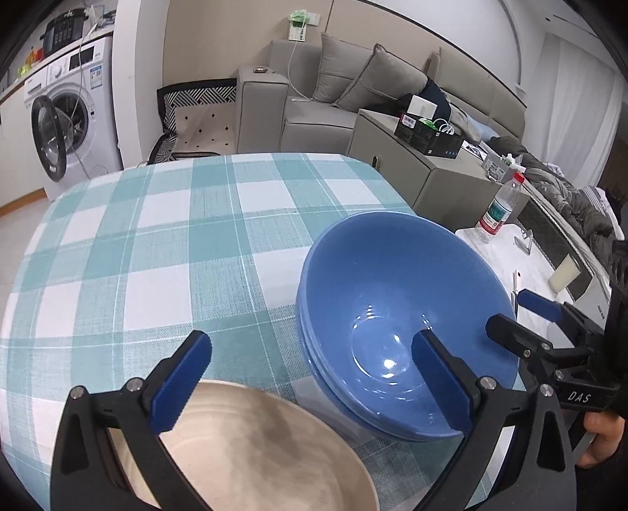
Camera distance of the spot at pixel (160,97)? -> Maybe 106 centimetres.
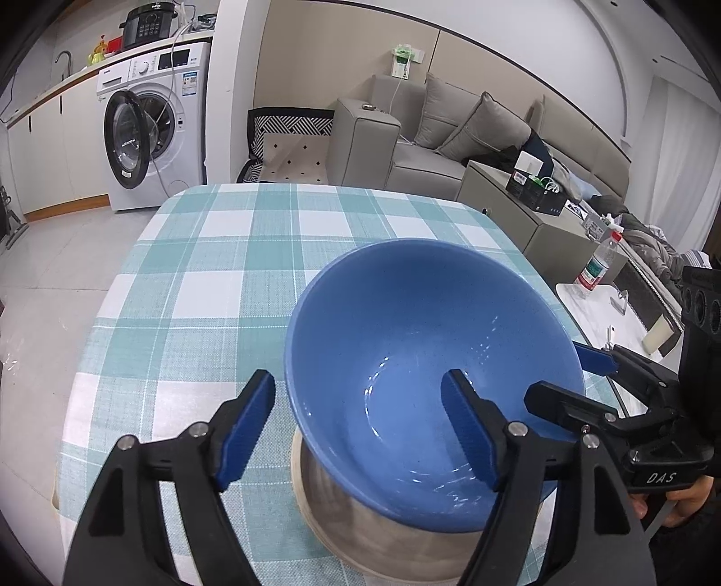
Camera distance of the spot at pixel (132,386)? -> Maybe 18 centimetres.
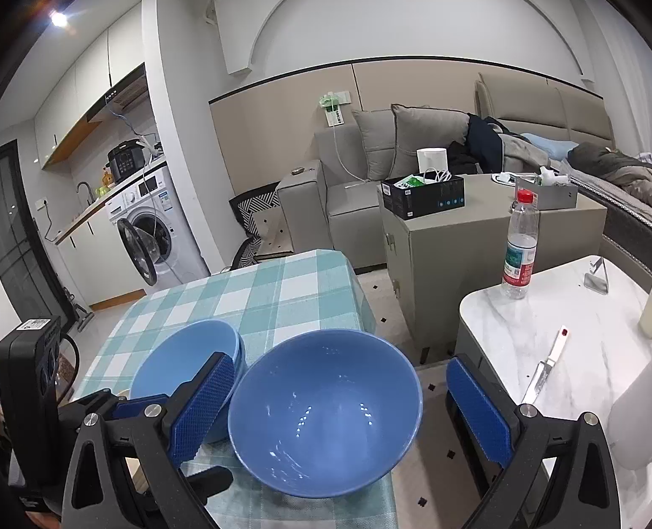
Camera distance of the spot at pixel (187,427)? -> Maybe 7 centimetres.
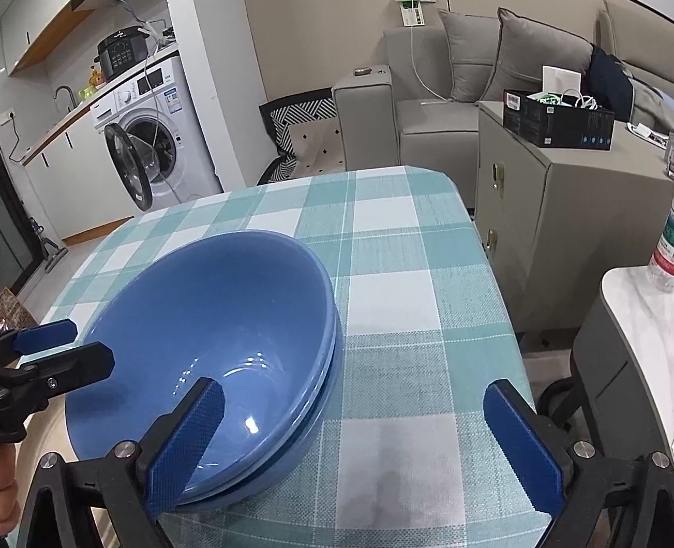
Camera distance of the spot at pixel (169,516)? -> Maybe 15 centimetres.
